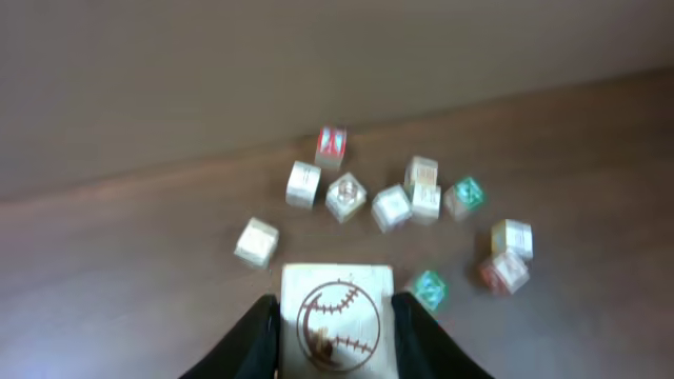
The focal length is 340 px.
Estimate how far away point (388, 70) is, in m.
0.351
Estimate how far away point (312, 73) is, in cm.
31.8
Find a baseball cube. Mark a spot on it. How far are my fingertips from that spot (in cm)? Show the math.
Where the fingertips would meet: at (333, 311), depth: about 9.5 cm
Baseball cube: at (305, 174), depth: about 36.4 cm
Forward = object depth - fingertip depth = 36.4 - 9.5 = 26.9 cm
Right of the fingertips: about -3.2 cm
Down from the fingertips: about -5.1 cm
Total distance = sqrt(forward^2 + right^2 + down^2) = sqrt(26.9^2 + (-3.2)^2 + (-5.1)^2) = 27.6 cm
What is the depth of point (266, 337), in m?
0.078
